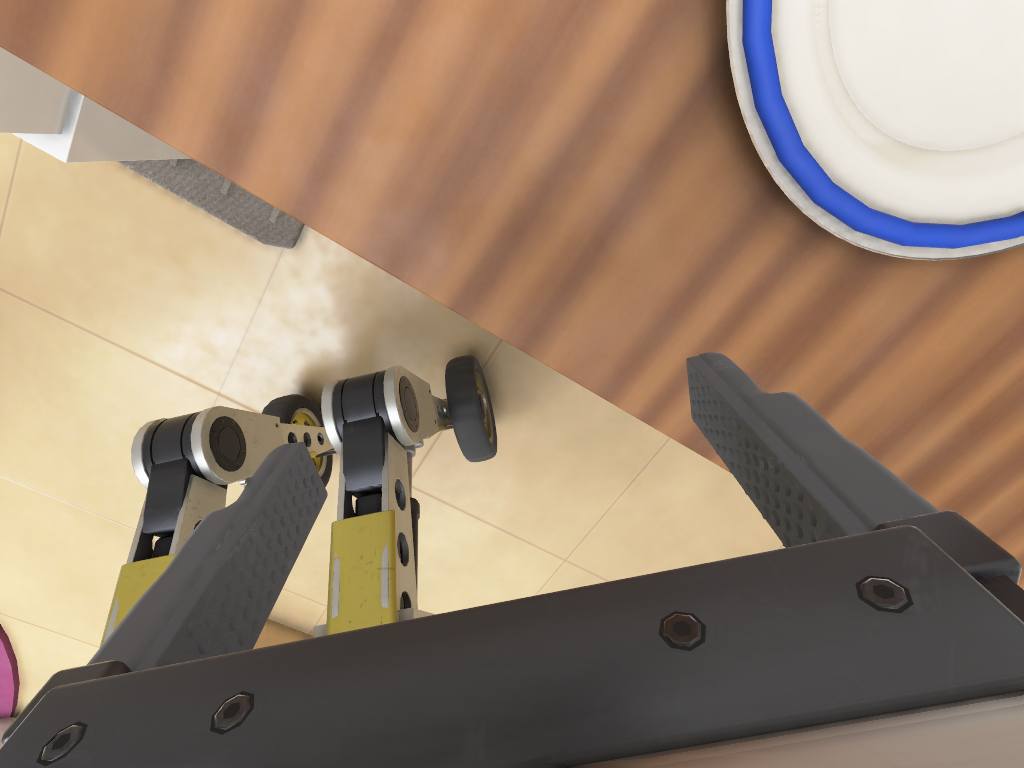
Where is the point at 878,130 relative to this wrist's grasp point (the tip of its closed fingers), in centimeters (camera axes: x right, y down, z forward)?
(15.7, -11.9, 6.5)

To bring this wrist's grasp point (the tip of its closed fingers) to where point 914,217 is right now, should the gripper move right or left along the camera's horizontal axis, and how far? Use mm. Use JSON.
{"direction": "right", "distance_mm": 176}

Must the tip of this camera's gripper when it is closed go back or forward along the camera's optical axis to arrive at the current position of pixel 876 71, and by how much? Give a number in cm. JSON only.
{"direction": "forward", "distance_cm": 5.8}

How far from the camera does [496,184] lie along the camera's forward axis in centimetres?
22.8

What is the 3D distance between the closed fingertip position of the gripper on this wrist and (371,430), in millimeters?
467

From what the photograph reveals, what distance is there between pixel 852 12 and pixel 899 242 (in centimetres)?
9.2

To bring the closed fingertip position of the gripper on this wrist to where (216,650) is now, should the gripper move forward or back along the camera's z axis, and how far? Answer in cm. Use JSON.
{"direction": "back", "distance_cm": 5.2}

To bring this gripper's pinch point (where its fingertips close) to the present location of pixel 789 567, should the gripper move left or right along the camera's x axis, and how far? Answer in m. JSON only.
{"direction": "right", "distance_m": 0.035}

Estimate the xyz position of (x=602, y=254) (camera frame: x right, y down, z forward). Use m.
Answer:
(0.042, -0.060, 0.242)

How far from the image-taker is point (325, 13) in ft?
0.660

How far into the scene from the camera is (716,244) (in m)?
0.241

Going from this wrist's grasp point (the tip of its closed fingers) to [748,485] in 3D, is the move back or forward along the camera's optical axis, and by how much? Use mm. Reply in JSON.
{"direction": "back", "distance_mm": 37}

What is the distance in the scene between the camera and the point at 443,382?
1.113m

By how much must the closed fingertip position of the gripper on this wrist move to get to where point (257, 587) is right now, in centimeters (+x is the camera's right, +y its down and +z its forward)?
(-5.2, 3.2, -3.7)

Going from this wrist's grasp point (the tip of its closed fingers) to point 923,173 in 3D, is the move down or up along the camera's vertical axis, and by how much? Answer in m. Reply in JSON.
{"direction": "up", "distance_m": 0.101}

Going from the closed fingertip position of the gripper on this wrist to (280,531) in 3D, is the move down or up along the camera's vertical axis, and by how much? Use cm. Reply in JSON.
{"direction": "down", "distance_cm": 2.4}

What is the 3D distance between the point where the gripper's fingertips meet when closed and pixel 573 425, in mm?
1026

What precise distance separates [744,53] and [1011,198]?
13.5cm

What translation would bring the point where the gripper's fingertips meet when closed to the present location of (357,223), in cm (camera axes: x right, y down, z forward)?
(-6.5, -8.5, 8.1)

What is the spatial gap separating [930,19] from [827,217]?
0.079 metres
